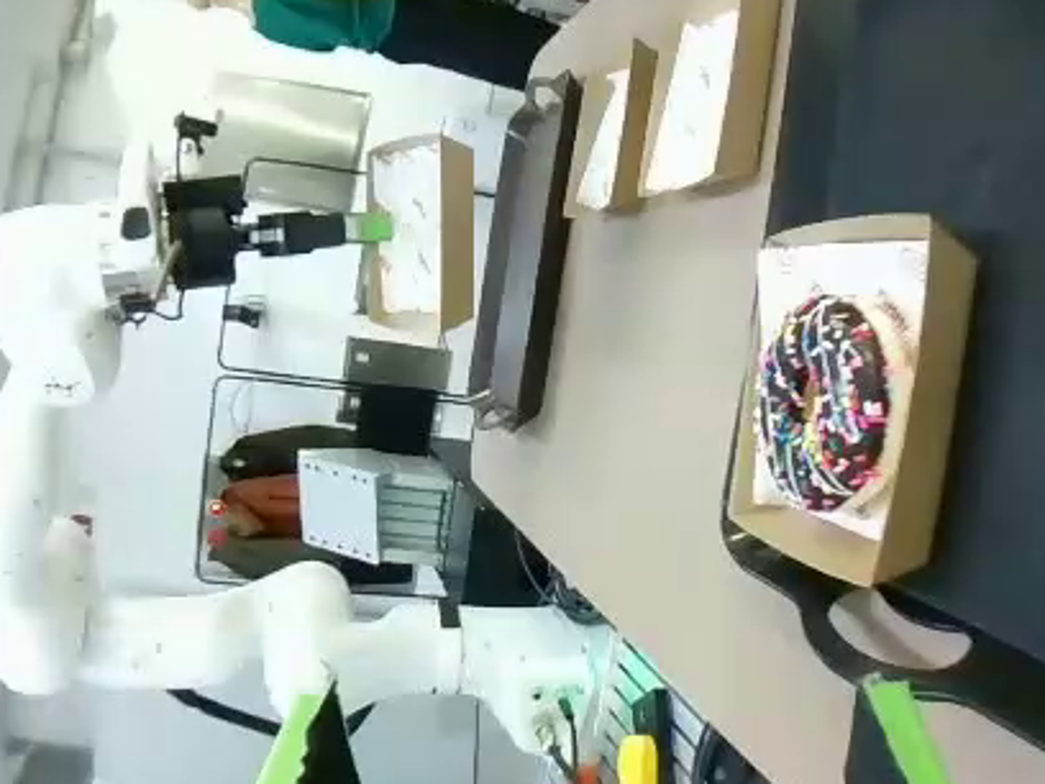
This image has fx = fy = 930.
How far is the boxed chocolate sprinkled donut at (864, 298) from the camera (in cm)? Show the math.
Actual size ≈ 15.1 cm
Edges: (827, 571), (873, 215)
Size in the image = √((873 - 827)² + (571 - 215)²) = 359 px
Depth = focal length · actual size / size in the image = 930 · 15.1 / 359 = 39.1 cm
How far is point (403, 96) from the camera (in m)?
4.554
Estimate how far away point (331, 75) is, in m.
4.493
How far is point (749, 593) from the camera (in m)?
0.513
